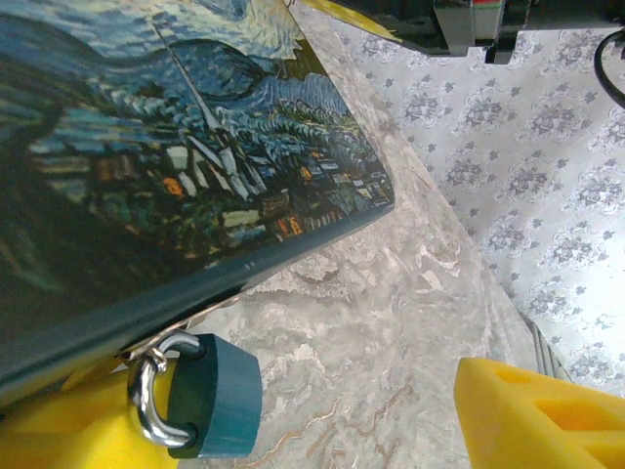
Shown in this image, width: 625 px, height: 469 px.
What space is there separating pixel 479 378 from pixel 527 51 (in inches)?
21.81

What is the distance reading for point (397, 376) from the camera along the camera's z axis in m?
0.21

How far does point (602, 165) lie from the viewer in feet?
1.63

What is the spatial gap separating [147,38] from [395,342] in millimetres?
207

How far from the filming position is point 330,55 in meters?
0.44

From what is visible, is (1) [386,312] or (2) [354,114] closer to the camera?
(1) [386,312]

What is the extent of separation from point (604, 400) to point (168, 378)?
0.275 feet

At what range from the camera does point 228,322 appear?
143 millimetres

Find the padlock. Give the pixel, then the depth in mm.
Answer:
[210,405], 75 mm

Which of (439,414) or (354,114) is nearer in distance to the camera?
(439,414)

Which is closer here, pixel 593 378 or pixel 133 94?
pixel 133 94

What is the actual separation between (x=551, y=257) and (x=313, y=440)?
20.90 inches

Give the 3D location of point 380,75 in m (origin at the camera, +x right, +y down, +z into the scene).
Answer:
(0.096, -0.242, 0.579)

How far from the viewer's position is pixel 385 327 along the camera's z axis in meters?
0.23

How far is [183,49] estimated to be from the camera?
0.245ft

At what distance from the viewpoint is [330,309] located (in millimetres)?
198

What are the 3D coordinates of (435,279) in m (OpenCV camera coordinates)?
(0.104, 0.040, 0.338)

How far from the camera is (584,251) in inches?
20.98
